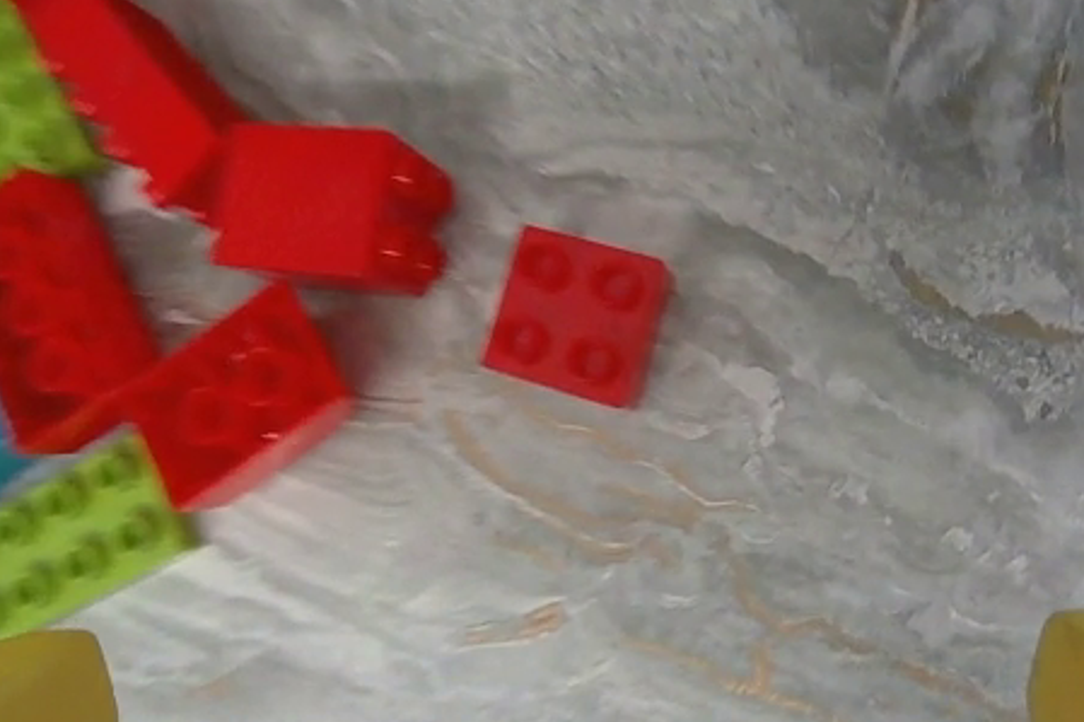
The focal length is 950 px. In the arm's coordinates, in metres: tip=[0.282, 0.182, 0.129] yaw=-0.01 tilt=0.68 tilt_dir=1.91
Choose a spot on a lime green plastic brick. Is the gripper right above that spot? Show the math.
Lime green plastic brick: pixel (88, 532)
Spot straight below the gripper: (713, 572)
Error right in the image ≈ -0.149 m
Error up in the image ≈ 0.010 m
Image right, in the arm's axes = (cos(yaw), sin(yaw)) = (cos(-0.01), sin(-0.01)) = (1.000, -0.010)
Image up, in the arm's axes = (-sin(yaw), cos(yaw)) = (0.010, 1.000)
Move = error right × image right + error up × image up = -0.149 × (1.000, -0.010) + 0.010 × (0.010, 1.000) = (-0.149, 0.011) m
New position = tip + move = (0.282, 0.182) + (-0.149, 0.011) = (0.133, 0.193) m
Distance to move = √((-0.149)² + 0.011²) = 0.149 m
Lined up (within 0.02 m)? 0.149 ≥ 0.02, so no
